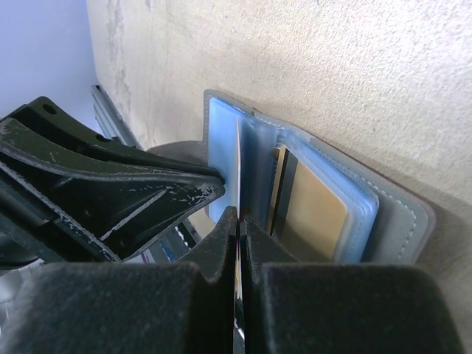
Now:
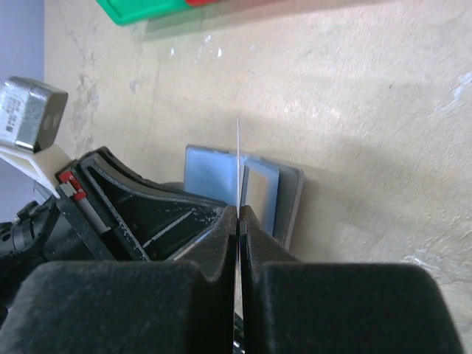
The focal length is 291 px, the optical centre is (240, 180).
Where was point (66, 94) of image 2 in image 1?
moved
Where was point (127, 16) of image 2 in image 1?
out of view
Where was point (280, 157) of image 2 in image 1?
[325, 133]
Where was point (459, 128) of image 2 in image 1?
out of view
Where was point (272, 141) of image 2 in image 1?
[314, 102]
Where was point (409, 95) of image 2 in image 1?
out of view
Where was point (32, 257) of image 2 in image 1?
out of view
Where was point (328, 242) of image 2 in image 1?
hidden
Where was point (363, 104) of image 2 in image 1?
out of view
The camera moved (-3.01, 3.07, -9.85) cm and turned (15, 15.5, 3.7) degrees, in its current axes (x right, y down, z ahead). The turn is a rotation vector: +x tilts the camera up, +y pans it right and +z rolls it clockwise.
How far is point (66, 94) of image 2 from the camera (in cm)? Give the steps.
In image 1: it moved, so can't triangulate
Depth ≈ 20.5 cm
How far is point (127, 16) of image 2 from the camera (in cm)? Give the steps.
In image 1: out of view, so can't triangulate
Depth ≈ 29.3 cm
